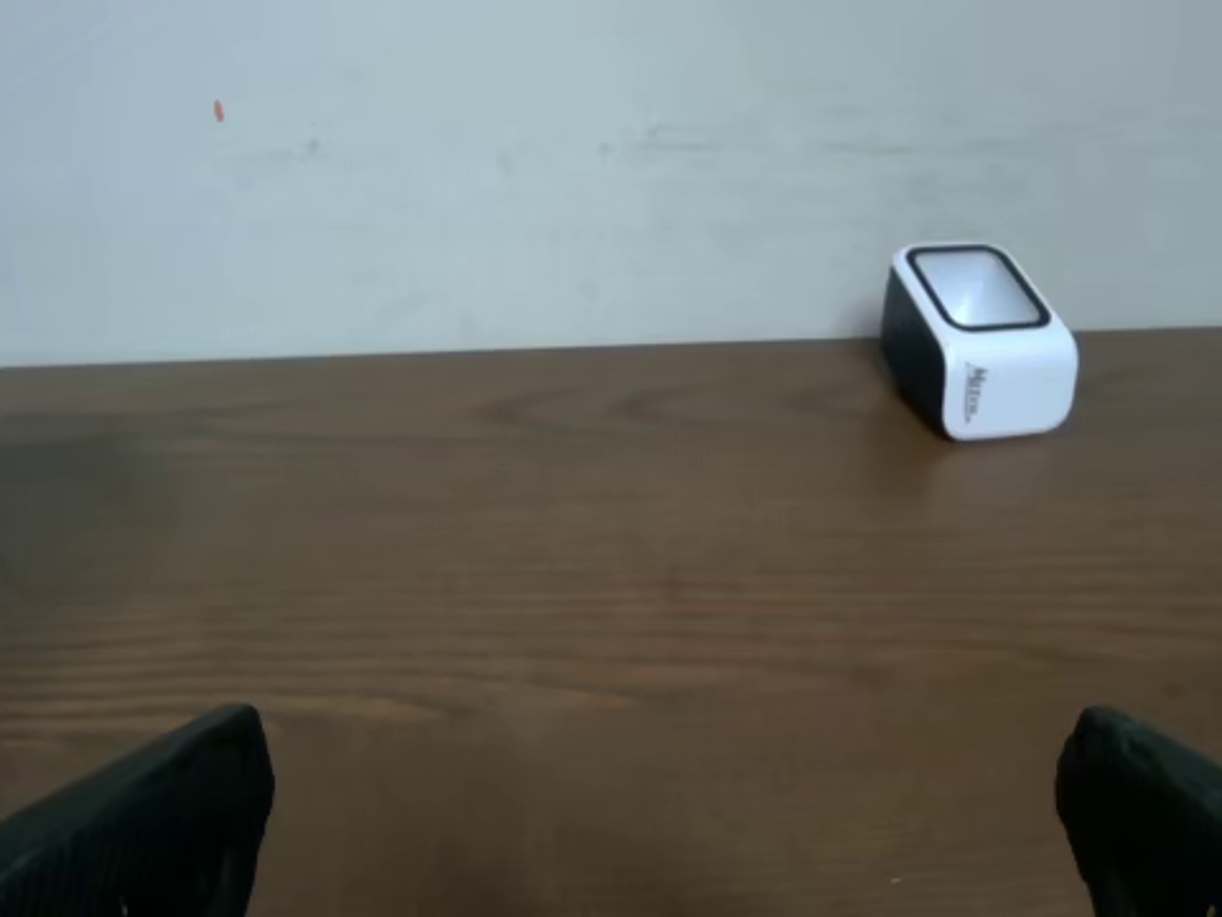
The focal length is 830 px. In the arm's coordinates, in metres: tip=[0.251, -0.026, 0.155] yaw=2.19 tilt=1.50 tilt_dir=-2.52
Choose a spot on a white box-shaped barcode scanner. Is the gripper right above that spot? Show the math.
White box-shaped barcode scanner: pixel (976, 340)
Spot straight below the gripper: below the picture
Offset right in the picture ≈ 0.180 m
Offset up in the picture ≈ 0.374 m
Picture right, in the arm's axes = (cos(yaw), sin(yaw)) = (cos(2.19), sin(2.19)) = (-0.580, 0.814)
Picture up, in the arm's axes = (-sin(yaw), cos(yaw)) = (-0.814, -0.580)
Move = offset right × picture right + offset up × picture up = 0.180 × (-0.580, 0.814) + 0.374 × (-0.814, -0.580) = (-0.409, -0.070) m
Goal = tip + move = (0.251, -0.026) + (-0.409, -0.070) = (-0.158, -0.096) m
Length of the move = √((-0.409)² + (-0.070)²) = 0.415 m
Lined up (within 0.02 m)? 0.415 ≥ 0.02, so no
